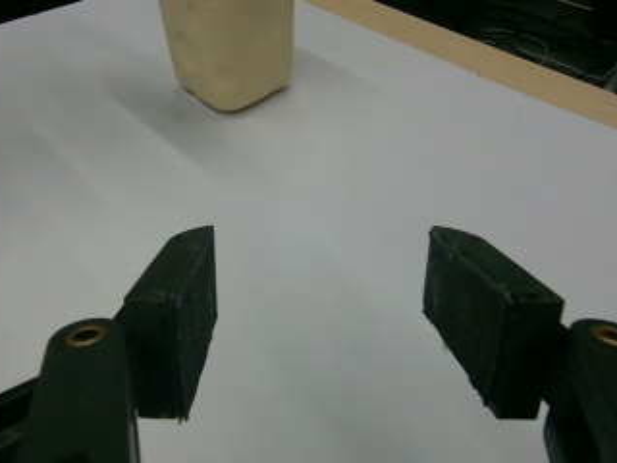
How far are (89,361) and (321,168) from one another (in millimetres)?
249

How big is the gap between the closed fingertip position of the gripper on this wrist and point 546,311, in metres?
0.056

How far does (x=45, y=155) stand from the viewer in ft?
0.973

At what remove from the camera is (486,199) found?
0.281 metres

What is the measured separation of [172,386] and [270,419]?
130 mm

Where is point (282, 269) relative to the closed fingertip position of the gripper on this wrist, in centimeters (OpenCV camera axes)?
(-1.8, 1.5, 12.7)

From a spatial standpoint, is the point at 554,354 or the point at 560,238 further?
the point at 560,238

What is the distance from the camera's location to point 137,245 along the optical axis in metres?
0.247

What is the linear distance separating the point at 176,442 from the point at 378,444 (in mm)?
88

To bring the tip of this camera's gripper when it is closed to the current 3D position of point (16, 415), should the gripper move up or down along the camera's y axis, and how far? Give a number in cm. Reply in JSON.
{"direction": "down", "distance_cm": 2.2}

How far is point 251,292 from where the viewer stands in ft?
0.754

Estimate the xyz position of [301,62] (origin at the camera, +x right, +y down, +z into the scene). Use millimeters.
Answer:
(-7, -157, 390)

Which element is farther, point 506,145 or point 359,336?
point 506,145

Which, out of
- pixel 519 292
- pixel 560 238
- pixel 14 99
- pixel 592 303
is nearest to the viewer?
pixel 519 292

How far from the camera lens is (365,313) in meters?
0.224

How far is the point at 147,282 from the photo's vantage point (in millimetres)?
73

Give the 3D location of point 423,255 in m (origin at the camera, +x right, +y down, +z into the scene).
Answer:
(0.067, 0.014, 0.250)

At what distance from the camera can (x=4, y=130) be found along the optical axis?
314mm

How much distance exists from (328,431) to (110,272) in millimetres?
146

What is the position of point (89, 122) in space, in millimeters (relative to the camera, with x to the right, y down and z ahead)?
(-175, -87, 324)

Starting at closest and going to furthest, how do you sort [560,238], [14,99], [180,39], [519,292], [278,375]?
[519,292], [278,375], [560,238], [180,39], [14,99]

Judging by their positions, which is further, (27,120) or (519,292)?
(27,120)

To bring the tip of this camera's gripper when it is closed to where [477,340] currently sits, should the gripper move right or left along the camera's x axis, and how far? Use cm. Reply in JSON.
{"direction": "right", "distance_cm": 2.9}

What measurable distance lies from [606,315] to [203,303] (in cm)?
23.0

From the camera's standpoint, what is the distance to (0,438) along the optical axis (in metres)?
0.059

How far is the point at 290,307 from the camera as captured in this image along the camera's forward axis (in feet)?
0.736

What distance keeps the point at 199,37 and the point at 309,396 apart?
0.240 m
